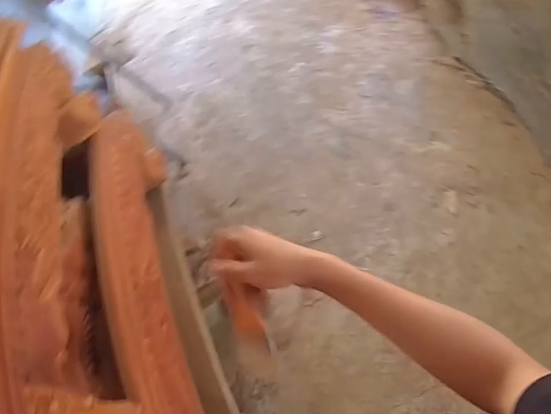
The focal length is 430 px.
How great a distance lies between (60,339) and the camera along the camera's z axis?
0.70 metres

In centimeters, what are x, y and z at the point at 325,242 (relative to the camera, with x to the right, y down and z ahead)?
(22.2, 15.7, 188.7)

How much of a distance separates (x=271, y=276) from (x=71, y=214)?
36.92 inches

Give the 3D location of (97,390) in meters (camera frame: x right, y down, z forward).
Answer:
(-0.450, 0.411, 0.902)

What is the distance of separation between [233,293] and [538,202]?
5.506 feet

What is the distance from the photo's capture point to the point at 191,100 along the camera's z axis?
9.083ft

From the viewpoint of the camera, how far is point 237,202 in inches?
84.51

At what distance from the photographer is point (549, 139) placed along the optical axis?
159.1 centimetres

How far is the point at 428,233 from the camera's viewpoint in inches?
69.75

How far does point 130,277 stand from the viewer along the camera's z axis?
42.83 inches

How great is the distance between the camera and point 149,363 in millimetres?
952

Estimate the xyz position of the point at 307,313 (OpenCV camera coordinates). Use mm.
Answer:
(129, 455, 1816)

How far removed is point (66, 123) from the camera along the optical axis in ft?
3.58

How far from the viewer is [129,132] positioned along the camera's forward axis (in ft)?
4.82
